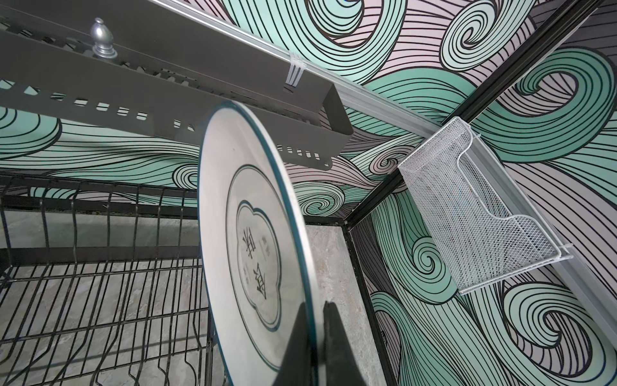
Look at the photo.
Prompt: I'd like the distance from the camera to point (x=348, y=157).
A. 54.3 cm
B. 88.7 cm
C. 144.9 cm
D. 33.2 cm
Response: A

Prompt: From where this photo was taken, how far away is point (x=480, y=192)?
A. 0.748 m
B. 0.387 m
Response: B

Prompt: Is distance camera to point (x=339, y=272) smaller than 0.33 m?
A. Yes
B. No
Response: B

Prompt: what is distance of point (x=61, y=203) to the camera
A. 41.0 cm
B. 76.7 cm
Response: A

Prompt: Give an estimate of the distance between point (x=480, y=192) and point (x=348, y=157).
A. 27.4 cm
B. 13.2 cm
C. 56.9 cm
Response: A

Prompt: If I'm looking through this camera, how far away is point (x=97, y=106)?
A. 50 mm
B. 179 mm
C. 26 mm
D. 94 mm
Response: B

